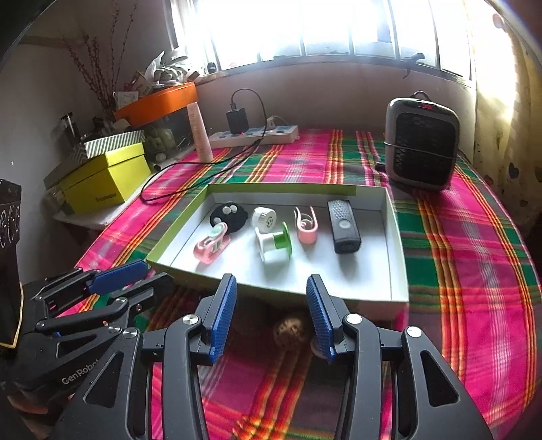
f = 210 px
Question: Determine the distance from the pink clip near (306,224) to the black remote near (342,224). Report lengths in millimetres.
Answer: Straight-line distance, the pink clip near (306,224) to the black remote near (342,224): 41 millimetres.

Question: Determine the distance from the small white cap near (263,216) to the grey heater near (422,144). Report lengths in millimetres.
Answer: Straight-line distance, the small white cap near (263,216) to the grey heater near (422,144): 239 millimetres.

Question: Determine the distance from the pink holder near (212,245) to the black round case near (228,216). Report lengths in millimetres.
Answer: Straight-line distance, the pink holder near (212,245) to the black round case near (228,216): 46 millimetres.

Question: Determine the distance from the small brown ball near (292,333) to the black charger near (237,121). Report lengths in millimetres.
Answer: Straight-line distance, the small brown ball near (292,333) to the black charger near (237,121): 507 millimetres.

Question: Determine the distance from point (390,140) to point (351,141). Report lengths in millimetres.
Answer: Straight-line distance, point (390,140) to point (351,141): 198 millimetres.

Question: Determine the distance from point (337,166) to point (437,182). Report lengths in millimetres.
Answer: Straight-line distance, point (337,166) to point (437,182): 172 millimetres.

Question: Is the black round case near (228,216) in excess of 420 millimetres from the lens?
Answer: no

